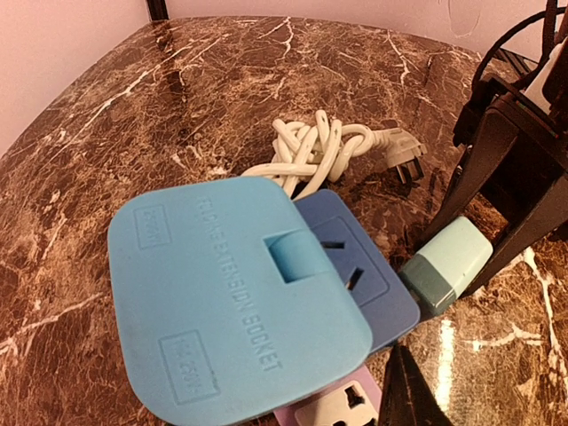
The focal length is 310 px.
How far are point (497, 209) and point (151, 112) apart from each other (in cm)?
33.0

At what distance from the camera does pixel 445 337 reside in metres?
0.159

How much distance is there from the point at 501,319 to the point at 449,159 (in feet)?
0.495

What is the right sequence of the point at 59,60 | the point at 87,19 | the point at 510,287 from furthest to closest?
the point at 87,19
the point at 59,60
the point at 510,287

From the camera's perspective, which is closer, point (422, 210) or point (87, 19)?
point (422, 210)

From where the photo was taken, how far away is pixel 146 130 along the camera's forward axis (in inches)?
11.12

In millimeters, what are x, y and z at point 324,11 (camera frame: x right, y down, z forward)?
(93, -393, 498)

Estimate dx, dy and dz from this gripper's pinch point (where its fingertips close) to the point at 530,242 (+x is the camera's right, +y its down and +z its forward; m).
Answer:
(0.112, -0.041, 0.012)

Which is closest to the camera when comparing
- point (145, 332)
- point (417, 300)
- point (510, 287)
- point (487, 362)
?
point (145, 332)

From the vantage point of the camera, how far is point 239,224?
7.8cm

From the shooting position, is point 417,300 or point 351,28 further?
point 351,28

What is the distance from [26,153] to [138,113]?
0.160 meters

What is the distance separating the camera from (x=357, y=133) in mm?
210

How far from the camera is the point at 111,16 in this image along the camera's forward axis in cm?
44.5

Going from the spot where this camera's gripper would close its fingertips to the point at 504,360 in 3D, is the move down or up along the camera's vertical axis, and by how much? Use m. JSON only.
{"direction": "down", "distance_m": 0.042}

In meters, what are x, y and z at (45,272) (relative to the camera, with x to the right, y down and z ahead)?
(-0.184, 0.046, 0.192)

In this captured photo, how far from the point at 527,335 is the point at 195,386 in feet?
0.729

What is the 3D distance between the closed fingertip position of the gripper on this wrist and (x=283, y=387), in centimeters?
4.5

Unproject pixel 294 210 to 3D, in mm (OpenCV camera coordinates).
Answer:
(5, -1, 84)

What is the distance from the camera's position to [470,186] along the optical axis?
0.120 m

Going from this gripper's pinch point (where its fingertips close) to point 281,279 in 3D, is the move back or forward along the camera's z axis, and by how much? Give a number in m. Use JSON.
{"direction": "back", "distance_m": 0.023}

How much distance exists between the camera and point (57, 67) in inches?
14.51

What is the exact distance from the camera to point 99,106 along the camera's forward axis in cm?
32.1

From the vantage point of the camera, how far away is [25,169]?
26.5cm

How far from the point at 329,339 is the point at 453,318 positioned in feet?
0.502

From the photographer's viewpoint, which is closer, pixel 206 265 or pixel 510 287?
pixel 206 265

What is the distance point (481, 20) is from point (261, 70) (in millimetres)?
459
